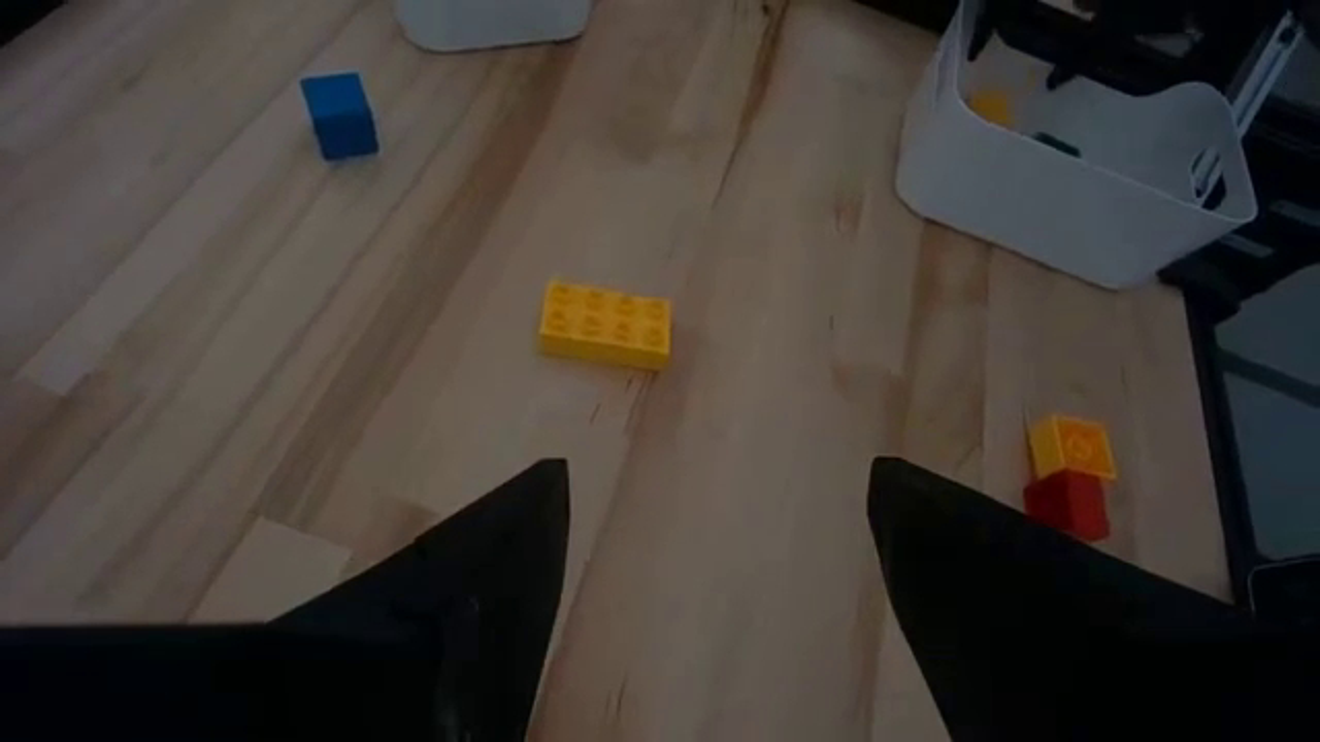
Operator: Suppose the gripper picks items starting from the bottom of the frame and working up. Which of the blue cube seen at [339, 114] or the yellow brick seen at [605, 326] does it pick first?
Robot: the yellow brick
Operator: Sweeping the yellow brick seen at [605, 326] away from the blue cube seen at [339, 114] means moving it which way in the image, right or left?
Robot: right
Operator: If someone pokes the left side of the yellow brick seen at [605, 326] from the camera's perspective, does it slide closer or farther with respect to the blue cube seen at [339, 114]?
Robot: farther
